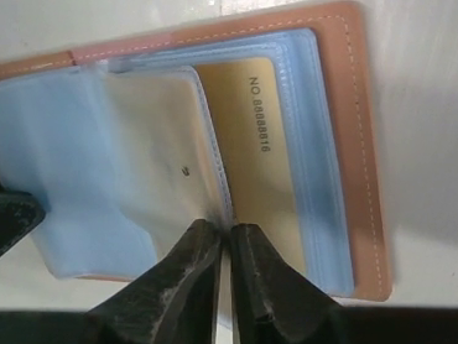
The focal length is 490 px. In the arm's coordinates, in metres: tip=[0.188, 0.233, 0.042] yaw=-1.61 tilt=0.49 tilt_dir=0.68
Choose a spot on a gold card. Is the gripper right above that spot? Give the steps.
Gold card: pixel (240, 87)
Where the gripper would land: (233, 216)
Error right in the picture: about -0.003 m
Error up in the picture: about 0.037 m
Picture right, in the arm's axes = (cos(yaw), sin(yaw)) = (cos(-1.61), sin(-1.61)) = (-0.039, -0.999)
Picture up, in the arm's axes = (-sin(yaw), cos(yaw)) = (0.999, -0.039)
Move = error right * picture right + error up * picture up = -0.003 * (-0.039, -0.999) + 0.037 * (0.999, -0.039) = (0.037, 0.002) m
New position = tip + move = (0.188, 0.233) + (0.037, 0.002) = (0.225, 0.235) m
Length of the move = sqrt(0.037^2 + 0.002^2) = 0.037 m
Lined up (within 0.02 m)? 0.037 >= 0.02, so no
